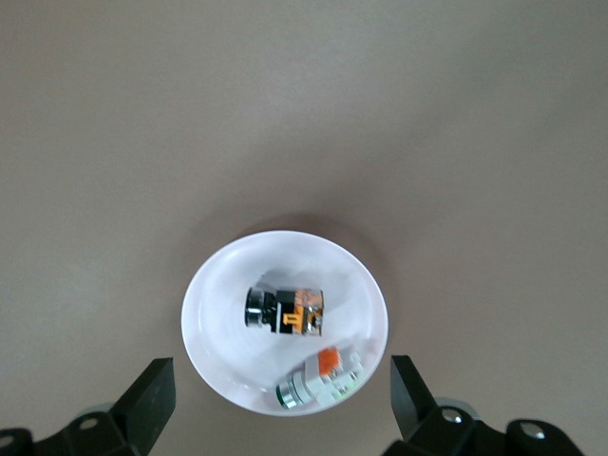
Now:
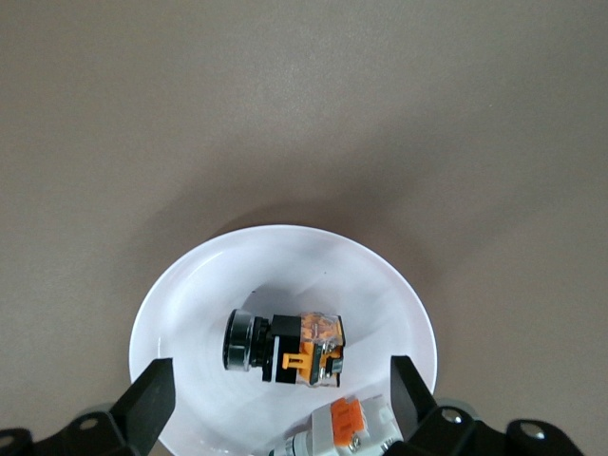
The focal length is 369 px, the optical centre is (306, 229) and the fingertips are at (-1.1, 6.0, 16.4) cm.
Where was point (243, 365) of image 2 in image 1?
[258, 323]
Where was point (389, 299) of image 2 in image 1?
[355, 278]
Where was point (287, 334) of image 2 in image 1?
[286, 301]
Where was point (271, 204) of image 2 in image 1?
[273, 216]
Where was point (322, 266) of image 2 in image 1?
[309, 257]
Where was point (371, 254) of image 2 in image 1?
[342, 249]
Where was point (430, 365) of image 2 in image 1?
[384, 323]
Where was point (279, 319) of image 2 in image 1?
[281, 293]
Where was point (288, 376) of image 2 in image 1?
[287, 329]
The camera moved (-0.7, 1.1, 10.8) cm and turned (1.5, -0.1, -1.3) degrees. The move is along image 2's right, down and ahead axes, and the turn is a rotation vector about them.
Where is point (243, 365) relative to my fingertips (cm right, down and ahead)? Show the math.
Match in image 1: (258, 323)
Lens distortion: small
Without the rotation = (258, 323) rotated by (-1.5, 0.1, 1.3) degrees = (256, 332)
Parallax in y = 332 - 365 = -33 px
Pixels from centre = 332 - 229 = 103 px
Depth = (focal length * move down - pixels from centre * move ahead) / parallax = (369 * 1.1 - 103 * 10.8) / (-33) = (405.9 - 1112.4) / (-33) = -706.5 / (-33) = 21.4 cm
Right of the camera = (x - centre x) * depth / focal length = (243 - 306) * 21.4 / 369 = -3.7 cm
Down from the camera = (y - centre y) * depth / focal length = (365 - 229) * 21.4 / 369 = 7.9 cm
From the fingertips = (right, down, depth) - fingertips = (-3.7, 7.9, 21.4) - (-1.1, 6.0, 16.4) = (-2.6, 1.9, 5.0) cm
Would the fingertips close on that exact spot? no
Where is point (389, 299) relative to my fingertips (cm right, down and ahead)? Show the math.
Match in image 1: (355, 278)
Lens distortion: small
Without the rotation = (355, 278) rotated by (-1.5, 0.1, 1.3) degrees = (355, 289)
Parallax in x = 355 - 389 = -34 px
Pixels from centre = 355 - 306 = 49 px
Depth = (focal length * move right - pixels from centre * move ahead) / parallax = (369 * (-0.7) - 49 * 10.8) / (-34) = (-258.3 - 529.2) / (-34) = -787.5 / (-34) = 23.2 cm
Right of the camera = (x - centre x) * depth / focal length = (389 - 306) * 23.2 / 369 = 5.2 cm
Down from the camera = (y - centre y) * depth / focal length = (299 - 229) * 23.2 / 369 = 4.4 cm
From the fingertips = (right, down, depth) - fingertips = (5.2, 4.4, 23.2) - (-1.1, 6.0, 16.4) = (6.3, -1.6, 6.8) cm
Would the fingertips close on that exact spot? no
